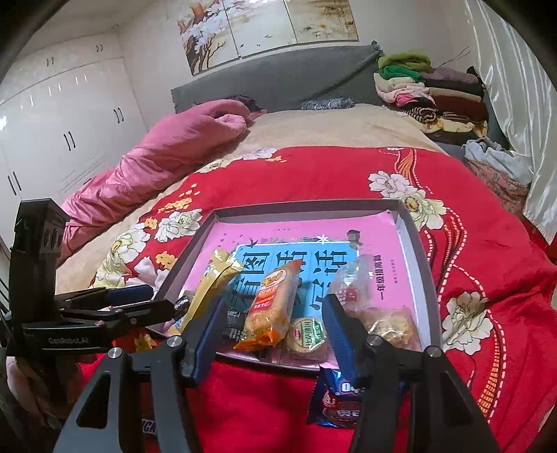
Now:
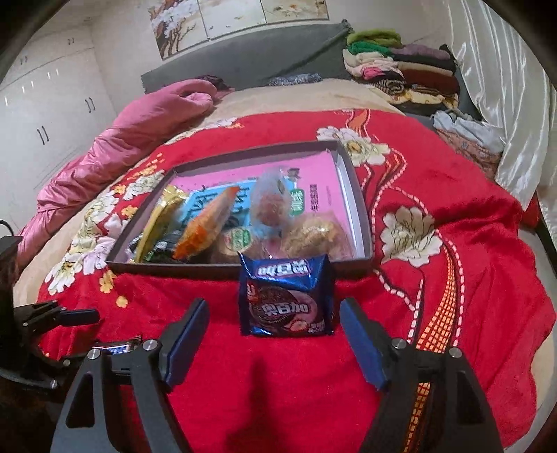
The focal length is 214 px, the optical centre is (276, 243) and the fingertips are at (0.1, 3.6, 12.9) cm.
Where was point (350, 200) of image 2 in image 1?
[416, 281]
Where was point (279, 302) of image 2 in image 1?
[356, 410]
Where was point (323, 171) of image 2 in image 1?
[385, 238]
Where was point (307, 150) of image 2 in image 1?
[367, 209]
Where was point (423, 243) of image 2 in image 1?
[474, 323]
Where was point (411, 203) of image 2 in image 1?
[473, 287]
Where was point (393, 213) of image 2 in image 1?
[456, 297]
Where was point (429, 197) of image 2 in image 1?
[487, 276]
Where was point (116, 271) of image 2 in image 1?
[156, 337]
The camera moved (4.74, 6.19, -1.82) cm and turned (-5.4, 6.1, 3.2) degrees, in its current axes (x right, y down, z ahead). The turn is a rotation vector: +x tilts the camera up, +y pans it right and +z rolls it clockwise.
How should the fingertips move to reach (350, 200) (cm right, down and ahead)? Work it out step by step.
In image 1: (416, 281)
Lens distortion: too large to triangulate
Depth by eye: about 22.4 cm
Right of the camera: about 8.3 cm
Down from the camera: about -4.8 cm
From the fingertips = (right, down, depth) - fingertips = (8.3, -4.8, 22.4) - (0.1, 3.6, 12.9) = (8.2, -8.4, 9.5) cm
If I closed now, would that point be between the fingertips? no
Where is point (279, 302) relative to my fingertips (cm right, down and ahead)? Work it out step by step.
In image 1: (356, 410)
Lens distortion: too large to triangulate
Depth by eye: about 14.2 cm
Right of the camera = (x - centre x) * depth / focal length = (279 - 276) * 14.2 / 214 = 0.2 cm
Down from the camera = (y - centre y) * depth / focal length = (302 - 243) * 14.2 / 214 = 3.9 cm
From the fingertips = (right, down, depth) - fingertips = (0.2, 3.9, 14.2) - (0.1, 3.6, 12.9) = (0.1, 0.3, 1.3) cm
If I closed now, would that point be between the fingertips? maybe
